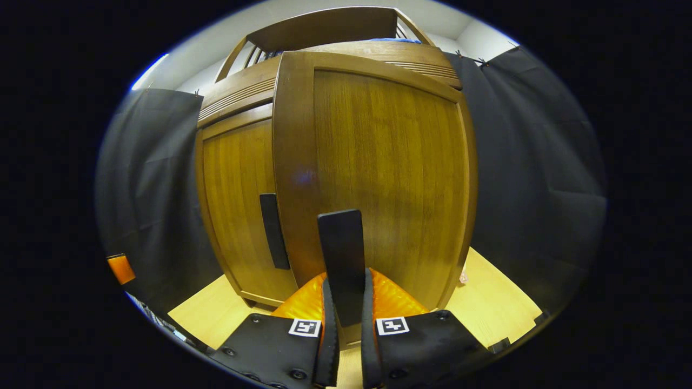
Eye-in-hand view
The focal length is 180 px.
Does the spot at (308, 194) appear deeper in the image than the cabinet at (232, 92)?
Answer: No
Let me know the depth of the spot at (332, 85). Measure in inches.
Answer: 5.1
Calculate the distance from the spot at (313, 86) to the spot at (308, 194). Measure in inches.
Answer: 4.6
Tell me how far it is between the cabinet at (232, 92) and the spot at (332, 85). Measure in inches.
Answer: 12.2
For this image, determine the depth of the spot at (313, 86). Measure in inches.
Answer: 5.0
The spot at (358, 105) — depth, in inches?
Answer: 5.5
